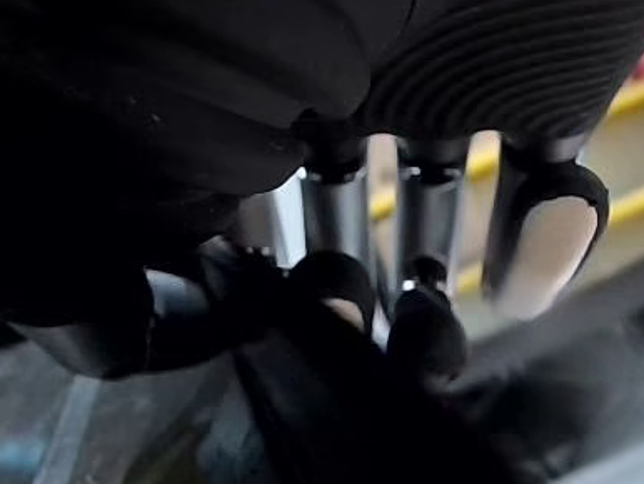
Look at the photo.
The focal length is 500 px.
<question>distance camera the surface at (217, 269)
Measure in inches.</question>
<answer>3.7</answer>
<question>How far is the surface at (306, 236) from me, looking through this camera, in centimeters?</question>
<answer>12.1</answer>
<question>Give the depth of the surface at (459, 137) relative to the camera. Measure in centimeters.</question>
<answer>9.6</answer>
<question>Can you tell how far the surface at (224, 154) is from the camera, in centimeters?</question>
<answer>6.7</answer>
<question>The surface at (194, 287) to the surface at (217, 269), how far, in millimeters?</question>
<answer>6</answer>
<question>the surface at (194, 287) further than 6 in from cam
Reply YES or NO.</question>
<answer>NO</answer>
